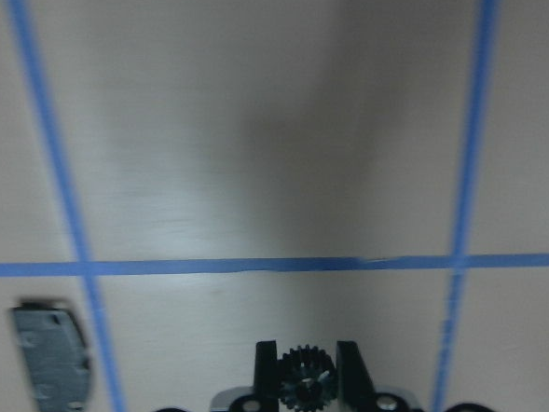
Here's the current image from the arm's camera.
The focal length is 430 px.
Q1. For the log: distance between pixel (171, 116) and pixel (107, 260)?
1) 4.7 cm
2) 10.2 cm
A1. 2

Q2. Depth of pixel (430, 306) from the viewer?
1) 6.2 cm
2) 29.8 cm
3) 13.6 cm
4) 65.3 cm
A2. 2

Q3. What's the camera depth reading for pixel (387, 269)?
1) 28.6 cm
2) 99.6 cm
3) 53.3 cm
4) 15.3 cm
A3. 1

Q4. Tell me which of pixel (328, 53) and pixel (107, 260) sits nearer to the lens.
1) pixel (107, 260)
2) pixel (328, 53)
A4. 2

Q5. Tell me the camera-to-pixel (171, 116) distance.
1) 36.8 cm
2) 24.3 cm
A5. 2

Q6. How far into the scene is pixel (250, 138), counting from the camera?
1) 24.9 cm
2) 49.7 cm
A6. 1

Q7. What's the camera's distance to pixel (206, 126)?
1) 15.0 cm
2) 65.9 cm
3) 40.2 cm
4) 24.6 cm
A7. 4

